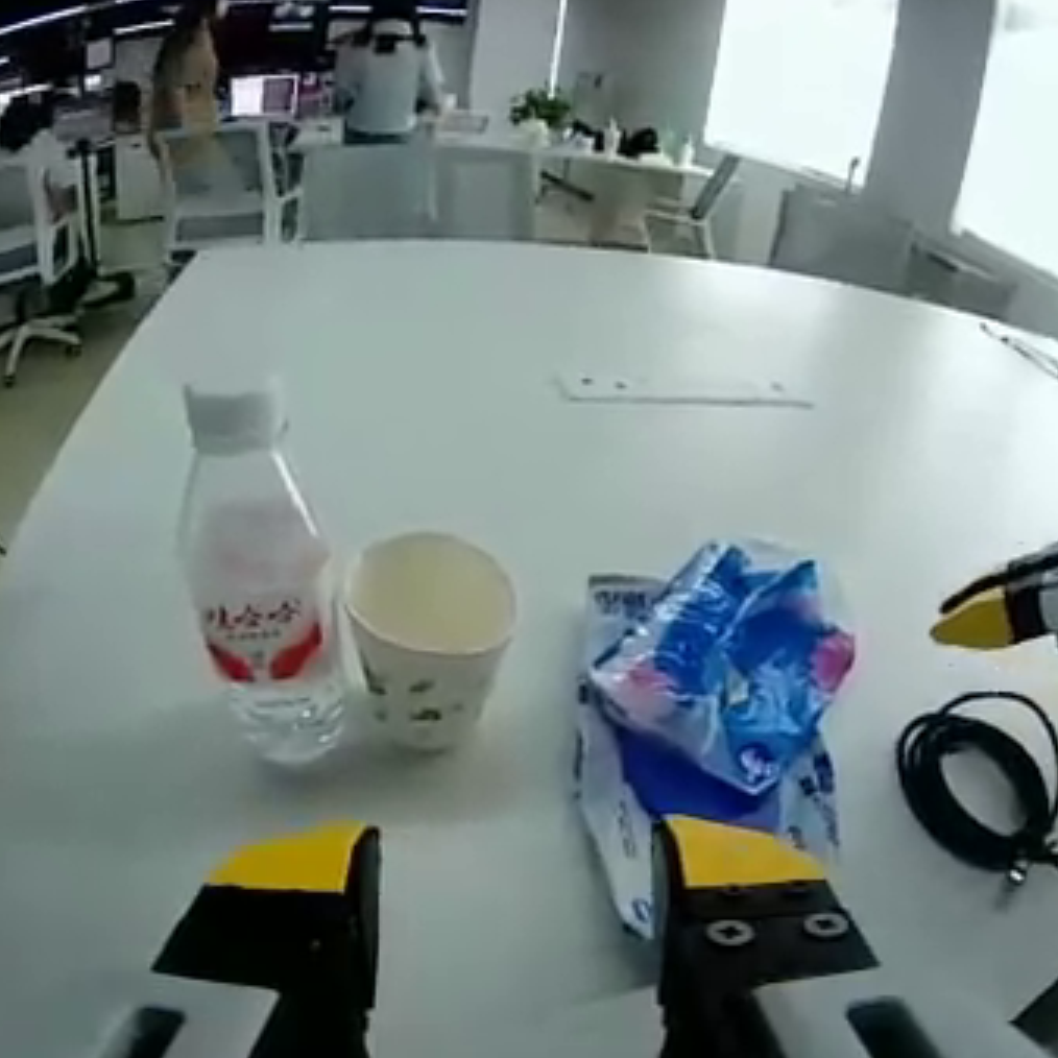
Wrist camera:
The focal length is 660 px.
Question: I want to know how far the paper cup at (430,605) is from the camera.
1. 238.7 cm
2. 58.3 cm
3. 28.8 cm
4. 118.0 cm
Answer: 3

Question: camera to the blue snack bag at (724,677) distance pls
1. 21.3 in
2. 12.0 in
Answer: 2

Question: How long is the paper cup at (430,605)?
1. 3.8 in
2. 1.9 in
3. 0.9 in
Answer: 1

